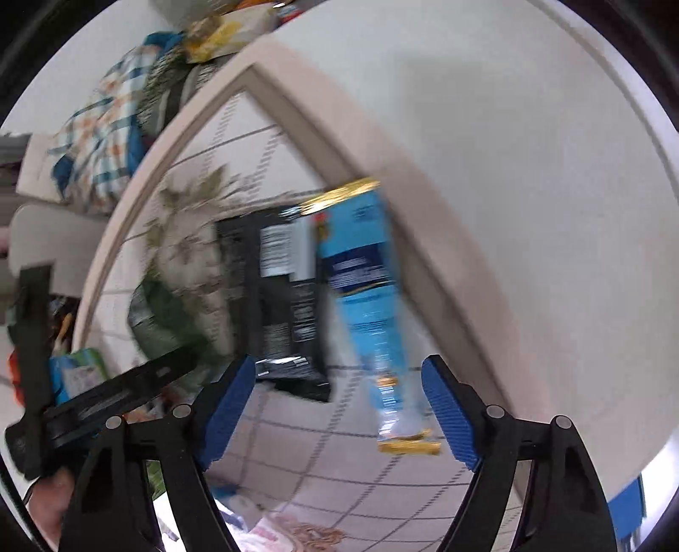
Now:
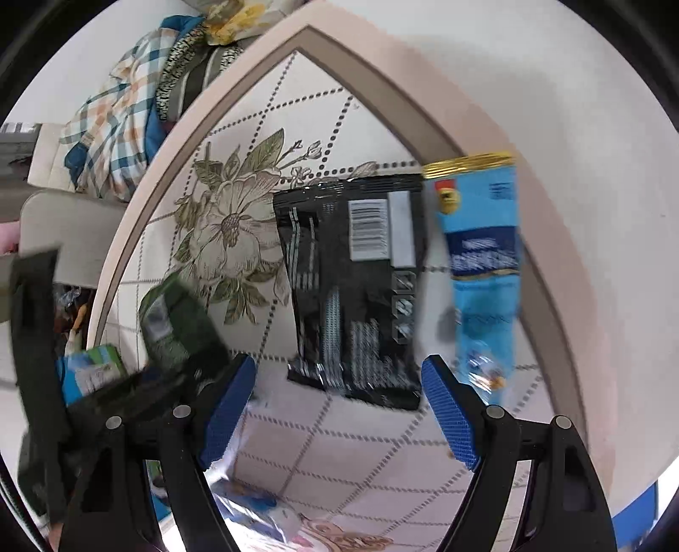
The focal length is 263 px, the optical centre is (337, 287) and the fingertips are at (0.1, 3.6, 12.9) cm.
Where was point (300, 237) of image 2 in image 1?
[232, 257]
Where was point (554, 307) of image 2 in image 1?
[459, 310]
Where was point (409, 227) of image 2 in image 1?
[309, 247]
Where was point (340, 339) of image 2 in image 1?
[262, 340]
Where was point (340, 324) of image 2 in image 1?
[263, 329]
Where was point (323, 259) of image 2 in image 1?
[247, 275]
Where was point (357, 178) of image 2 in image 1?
[275, 207]
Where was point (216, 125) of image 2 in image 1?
[176, 158]
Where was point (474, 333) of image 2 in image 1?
[364, 337]
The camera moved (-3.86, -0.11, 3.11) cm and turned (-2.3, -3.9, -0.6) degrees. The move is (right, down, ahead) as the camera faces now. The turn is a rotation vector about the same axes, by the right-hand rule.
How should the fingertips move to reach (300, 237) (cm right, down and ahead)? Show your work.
In image 1: (232, 257)
Lens distortion: too large to triangulate
Depth by eye ≈ 14.5 cm
Right of the camera ≈ -2.1 cm
Down from the camera ≈ -2.9 cm
Offset = (right, down, depth) - fingertips = (-2.1, -2.9, 14.5) - (0.1, 3.6, 12.9) = (-2.2, -6.5, 1.6) cm
If I closed now, would that point be between the fingertips? no
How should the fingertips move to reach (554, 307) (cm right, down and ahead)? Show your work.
In image 1: (459, 310)
Lens distortion: too large to triangulate
Depth by eye ≈ 11.2 cm
Right of the camera ≈ 12.5 cm
Down from the camera ≈ 1.1 cm
Offset = (right, down, depth) - fingertips = (12.5, 1.1, 11.2) - (0.1, 3.6, 12.9) = (12.4, -2.5, -1.7) cm
If I closed now, would that point be between the fingertips? no
